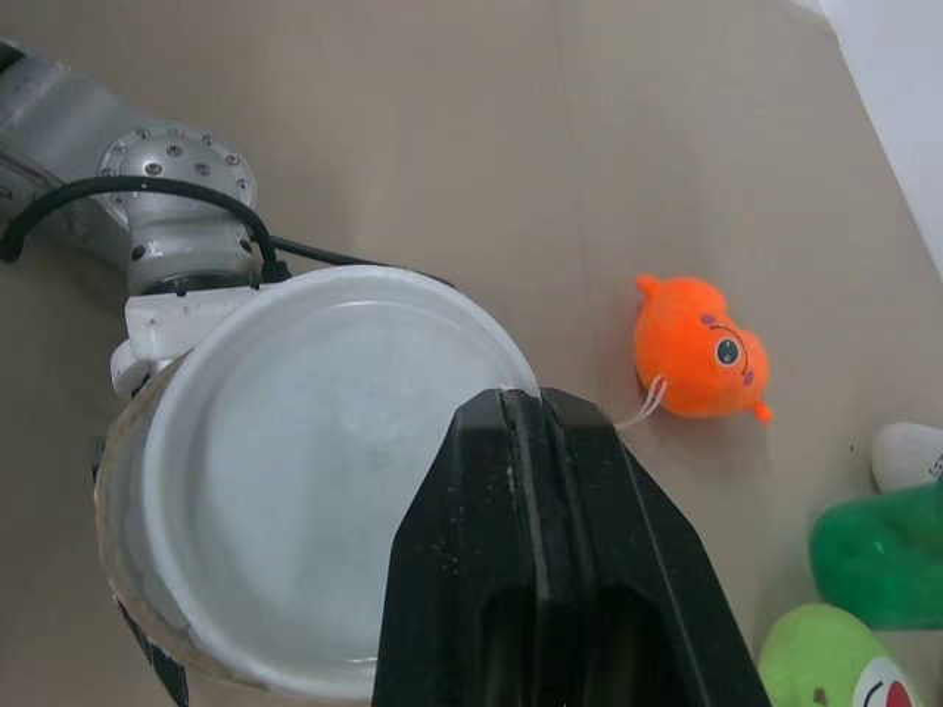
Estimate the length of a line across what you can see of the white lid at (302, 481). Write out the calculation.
Real size: about 6.7 cm
Edges: (208, 650), (417, 276)
Size in pixels = sqrt((417 - 208)^2 + (650 - 276)^2) = 428 px
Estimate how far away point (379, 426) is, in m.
0.105
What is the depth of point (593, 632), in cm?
5.8
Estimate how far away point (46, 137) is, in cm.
20.9
